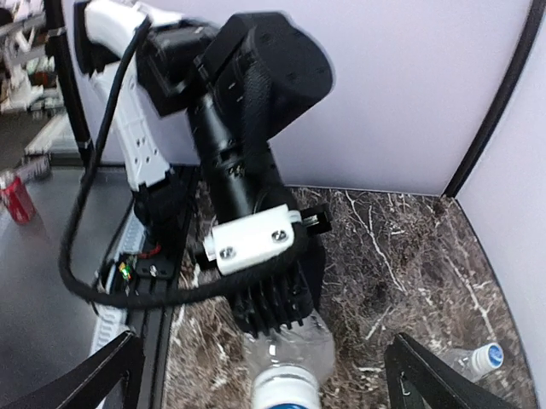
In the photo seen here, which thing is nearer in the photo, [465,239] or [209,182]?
[209,182]

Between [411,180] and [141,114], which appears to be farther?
[411,180]

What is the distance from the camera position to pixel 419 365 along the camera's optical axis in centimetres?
7.1

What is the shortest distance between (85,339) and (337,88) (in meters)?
0.657

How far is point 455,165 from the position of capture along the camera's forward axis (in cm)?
70.4

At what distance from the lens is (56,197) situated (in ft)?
1.889

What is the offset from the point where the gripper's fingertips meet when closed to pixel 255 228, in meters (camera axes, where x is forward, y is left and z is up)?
(0.046, 0.005, 0.041)

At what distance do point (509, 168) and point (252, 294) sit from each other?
0.748m

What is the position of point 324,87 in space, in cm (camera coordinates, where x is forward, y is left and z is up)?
(15.1, -3.3, 6.5)

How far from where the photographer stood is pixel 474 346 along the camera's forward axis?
41.8 cm

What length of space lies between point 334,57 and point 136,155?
402 millimetres

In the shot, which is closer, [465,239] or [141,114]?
[141,114]

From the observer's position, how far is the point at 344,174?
718mm

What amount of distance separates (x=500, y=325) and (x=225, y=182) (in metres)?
0.647

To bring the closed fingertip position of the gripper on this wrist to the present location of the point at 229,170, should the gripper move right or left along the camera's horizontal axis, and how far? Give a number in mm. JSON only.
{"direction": "left", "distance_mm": 25}

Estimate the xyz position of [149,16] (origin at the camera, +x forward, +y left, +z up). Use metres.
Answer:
(0.222, 0.109, 0.178)

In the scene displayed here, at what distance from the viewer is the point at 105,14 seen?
24.7 centimetres

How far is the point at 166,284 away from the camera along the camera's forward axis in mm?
473

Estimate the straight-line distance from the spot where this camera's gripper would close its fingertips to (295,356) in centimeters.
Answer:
5.0

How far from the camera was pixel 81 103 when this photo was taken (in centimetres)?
54.8

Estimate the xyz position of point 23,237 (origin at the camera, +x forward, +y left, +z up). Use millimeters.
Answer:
(486, 529, -70)

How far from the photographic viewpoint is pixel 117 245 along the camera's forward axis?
1.679 ft

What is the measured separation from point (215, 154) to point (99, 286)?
39.9 cm

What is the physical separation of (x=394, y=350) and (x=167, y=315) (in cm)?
41.7

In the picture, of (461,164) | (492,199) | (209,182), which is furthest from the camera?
(461,164)

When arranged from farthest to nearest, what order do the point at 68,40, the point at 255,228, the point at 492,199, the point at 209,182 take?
1. the point at 492,199
2. the point at 68,40
3. the point at 209,182
4. the point at 255,228

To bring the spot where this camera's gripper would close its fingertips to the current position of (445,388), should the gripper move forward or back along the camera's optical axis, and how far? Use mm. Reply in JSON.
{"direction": "back", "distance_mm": 37}
